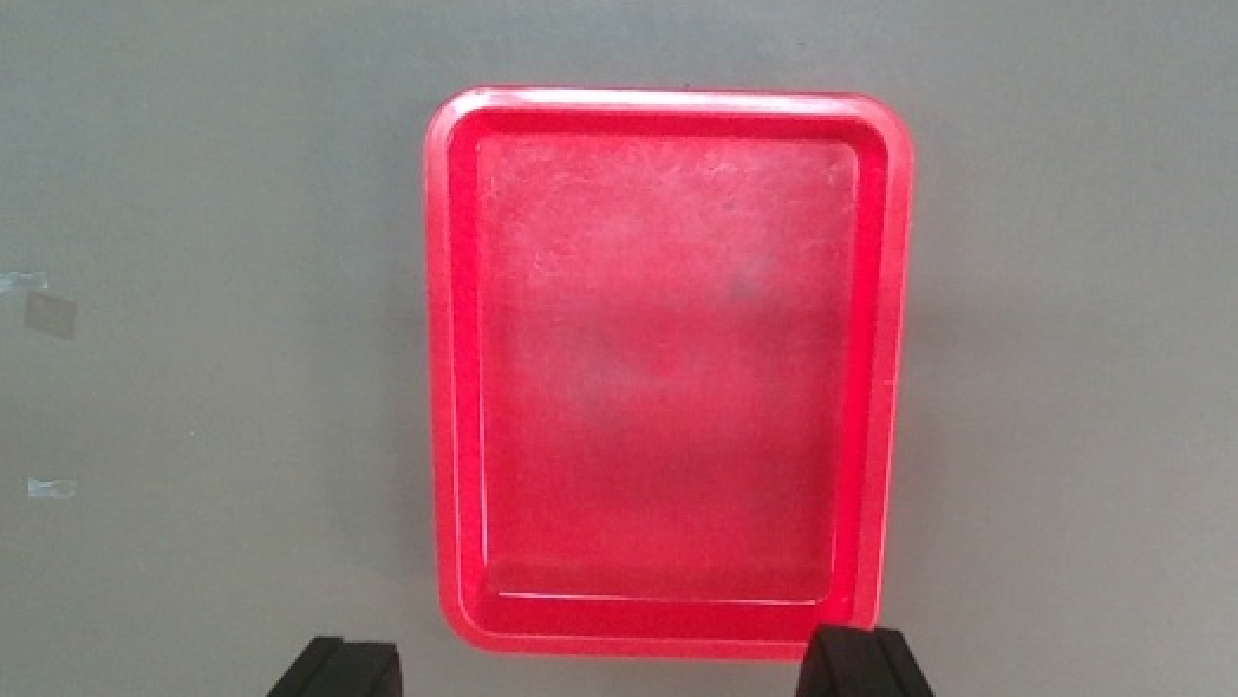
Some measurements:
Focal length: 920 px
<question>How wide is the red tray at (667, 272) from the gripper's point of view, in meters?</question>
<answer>About 0.265m.</answer>
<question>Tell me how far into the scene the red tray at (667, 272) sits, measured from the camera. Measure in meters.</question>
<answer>About 0.535m.</answer>
